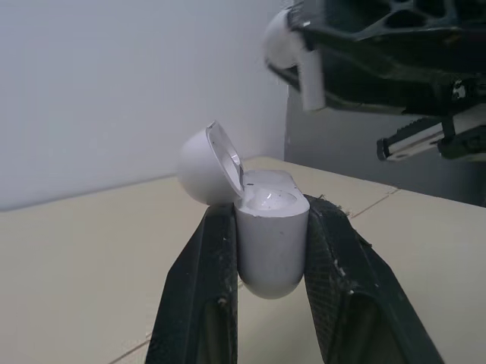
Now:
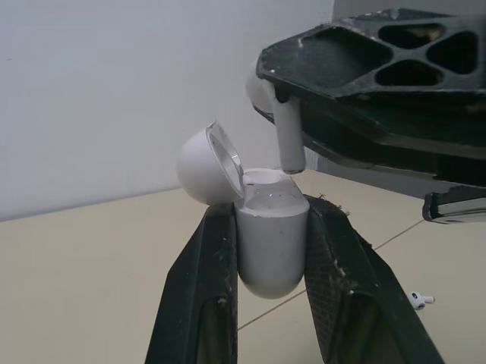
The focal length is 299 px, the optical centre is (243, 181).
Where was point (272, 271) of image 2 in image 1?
moved
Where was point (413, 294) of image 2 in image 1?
hidden
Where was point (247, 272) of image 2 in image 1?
on the gripper
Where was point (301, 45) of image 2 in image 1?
moved
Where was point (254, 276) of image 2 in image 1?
on the gripper
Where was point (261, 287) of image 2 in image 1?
on the gripper
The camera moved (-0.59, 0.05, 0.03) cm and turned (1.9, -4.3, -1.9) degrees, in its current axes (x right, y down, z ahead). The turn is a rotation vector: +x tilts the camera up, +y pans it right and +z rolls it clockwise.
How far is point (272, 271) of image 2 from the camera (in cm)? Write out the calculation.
In image 1: it moved, so can't triangulate
Estimated depth ≈ 7.8 cm
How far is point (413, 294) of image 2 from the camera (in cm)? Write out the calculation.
In image 1: hidden, so can't triangulate
Estimated depth ≈ 30.2 cm
